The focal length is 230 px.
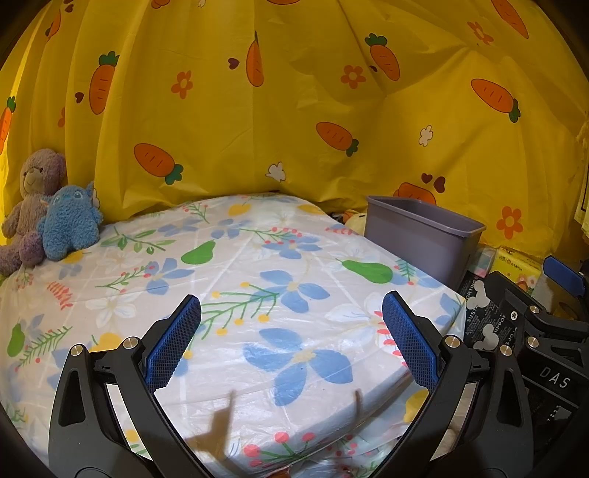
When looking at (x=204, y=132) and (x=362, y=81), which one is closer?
(x=204, y=132)

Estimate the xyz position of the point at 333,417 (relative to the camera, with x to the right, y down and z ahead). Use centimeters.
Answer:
(3.5, 15.3, 13.8)

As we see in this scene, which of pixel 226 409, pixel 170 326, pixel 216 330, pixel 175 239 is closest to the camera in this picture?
pixel 170 326

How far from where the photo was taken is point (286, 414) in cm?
14.1

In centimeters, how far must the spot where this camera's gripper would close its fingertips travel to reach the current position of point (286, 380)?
10.7

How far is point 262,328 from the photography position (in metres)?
0.232

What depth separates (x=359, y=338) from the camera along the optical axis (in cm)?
21.7

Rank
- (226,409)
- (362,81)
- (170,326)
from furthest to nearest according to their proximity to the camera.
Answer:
(362,81) → (226,409) → (170,326)

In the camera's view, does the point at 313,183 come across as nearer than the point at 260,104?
No

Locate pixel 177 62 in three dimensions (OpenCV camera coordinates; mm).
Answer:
(-311, -470, 419)

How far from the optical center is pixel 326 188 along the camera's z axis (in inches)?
28.91

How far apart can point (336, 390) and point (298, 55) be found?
0.781 m

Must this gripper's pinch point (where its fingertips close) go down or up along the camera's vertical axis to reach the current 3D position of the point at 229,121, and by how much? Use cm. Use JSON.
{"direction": "up", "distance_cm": 31.4}

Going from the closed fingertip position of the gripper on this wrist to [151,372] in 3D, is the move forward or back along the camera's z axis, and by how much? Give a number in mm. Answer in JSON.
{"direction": "back", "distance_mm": 74}

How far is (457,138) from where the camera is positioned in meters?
0.454

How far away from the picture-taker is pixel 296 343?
0.701ft

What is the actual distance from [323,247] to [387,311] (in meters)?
0.309

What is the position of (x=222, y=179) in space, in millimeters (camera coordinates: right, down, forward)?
(-188, -151, 581)

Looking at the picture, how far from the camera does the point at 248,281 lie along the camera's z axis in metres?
0.310

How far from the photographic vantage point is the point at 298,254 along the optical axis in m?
0.384

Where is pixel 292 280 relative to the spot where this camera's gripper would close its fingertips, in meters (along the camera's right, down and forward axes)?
(0.001, 0.032, 0.186)

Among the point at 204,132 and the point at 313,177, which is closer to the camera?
the point at 204,132

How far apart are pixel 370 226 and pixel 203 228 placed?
35.9cm

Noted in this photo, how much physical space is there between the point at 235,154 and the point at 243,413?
0.540 m

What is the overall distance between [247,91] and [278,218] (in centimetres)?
32.2

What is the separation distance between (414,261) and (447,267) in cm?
6.3

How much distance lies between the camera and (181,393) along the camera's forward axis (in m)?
0.145
